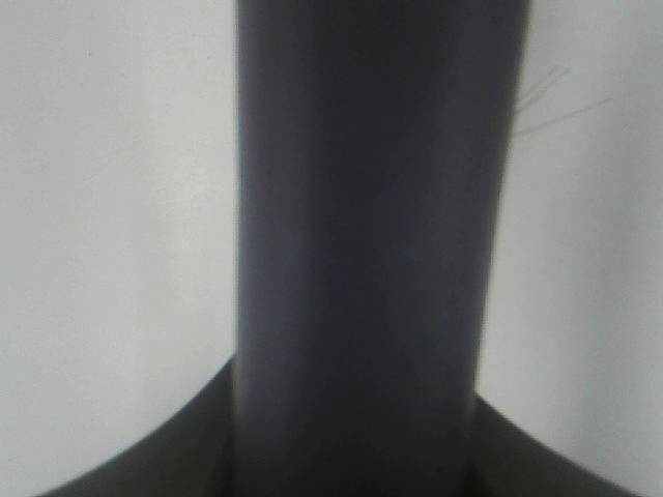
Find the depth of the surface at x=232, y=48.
0.227 m
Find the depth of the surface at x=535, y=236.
0.250 m
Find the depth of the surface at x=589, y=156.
0.243 m
